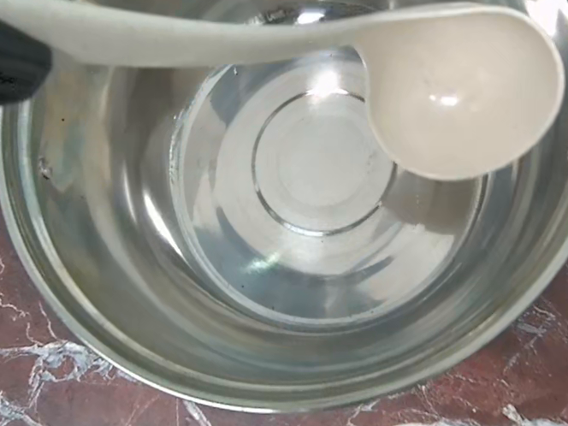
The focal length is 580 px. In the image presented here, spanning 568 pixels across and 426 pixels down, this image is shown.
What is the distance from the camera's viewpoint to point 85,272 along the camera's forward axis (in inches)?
9.76

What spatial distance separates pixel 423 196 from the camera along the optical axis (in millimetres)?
325

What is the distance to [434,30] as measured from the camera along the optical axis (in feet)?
0.771

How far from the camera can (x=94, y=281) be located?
0.812 feet

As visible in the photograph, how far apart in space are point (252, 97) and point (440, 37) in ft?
0.505

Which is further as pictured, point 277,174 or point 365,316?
point 277,174

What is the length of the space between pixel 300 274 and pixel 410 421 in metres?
0.089

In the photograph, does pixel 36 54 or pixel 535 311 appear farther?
pixel 535 311

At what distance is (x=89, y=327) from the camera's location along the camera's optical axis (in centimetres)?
22.5

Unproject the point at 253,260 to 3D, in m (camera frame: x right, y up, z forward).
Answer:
(-0.017, -0.023, 0.337)

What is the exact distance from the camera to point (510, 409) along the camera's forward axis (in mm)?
293

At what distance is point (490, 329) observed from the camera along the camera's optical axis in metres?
0.190

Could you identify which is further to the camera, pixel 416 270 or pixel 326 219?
pixel 326 219

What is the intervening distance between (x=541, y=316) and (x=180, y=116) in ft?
0.762

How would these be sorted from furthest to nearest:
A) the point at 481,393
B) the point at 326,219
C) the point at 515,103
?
the point at 326,219 > the point at 481,393 > the point at 515,103

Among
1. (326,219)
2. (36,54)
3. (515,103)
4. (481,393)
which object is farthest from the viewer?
(326,219)

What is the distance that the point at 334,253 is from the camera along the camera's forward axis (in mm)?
330

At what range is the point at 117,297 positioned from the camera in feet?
0.824

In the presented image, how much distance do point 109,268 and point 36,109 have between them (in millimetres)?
78

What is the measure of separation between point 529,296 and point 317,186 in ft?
0.554

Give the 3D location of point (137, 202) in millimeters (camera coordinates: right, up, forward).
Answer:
(-80, 8, 323)

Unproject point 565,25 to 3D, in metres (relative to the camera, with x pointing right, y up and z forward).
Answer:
(0.116, 0.073, 0.227)

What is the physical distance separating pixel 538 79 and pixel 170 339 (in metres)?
0.182
